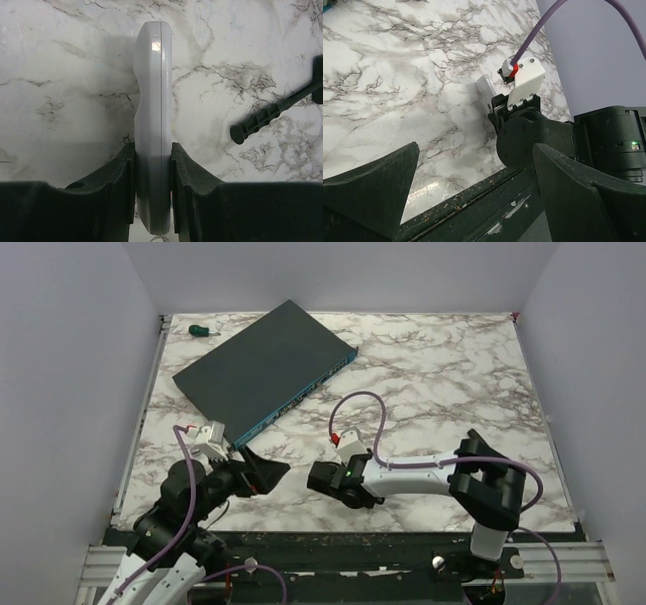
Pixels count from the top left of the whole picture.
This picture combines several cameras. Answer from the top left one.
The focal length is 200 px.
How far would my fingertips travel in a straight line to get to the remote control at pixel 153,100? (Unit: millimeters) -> around 53 mm
